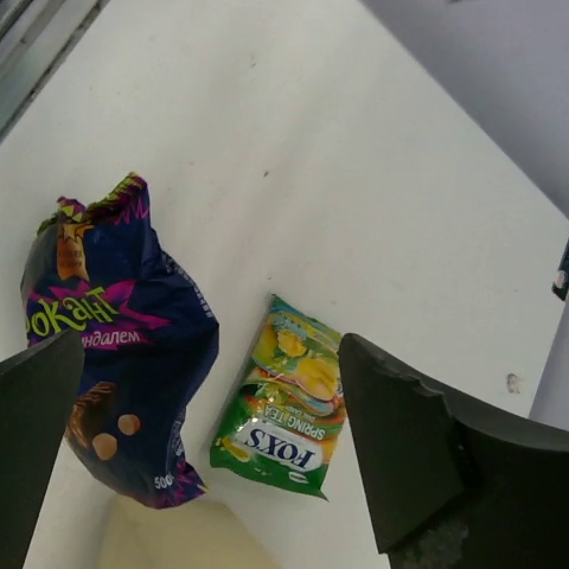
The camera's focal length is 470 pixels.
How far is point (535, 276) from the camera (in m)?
0.642
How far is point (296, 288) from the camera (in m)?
0.482
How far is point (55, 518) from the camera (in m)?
0.377
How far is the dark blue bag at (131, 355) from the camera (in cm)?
28.5
